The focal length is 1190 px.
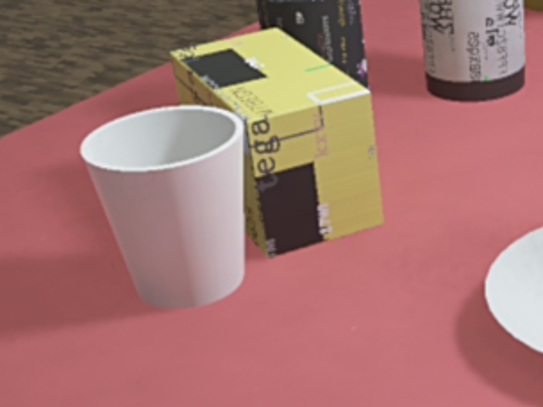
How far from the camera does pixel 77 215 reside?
708 millimetres

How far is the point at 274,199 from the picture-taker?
615mm

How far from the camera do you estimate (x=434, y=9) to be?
77.2 cm

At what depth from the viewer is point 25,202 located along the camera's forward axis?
73.3cm

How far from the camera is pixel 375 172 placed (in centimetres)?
63.1
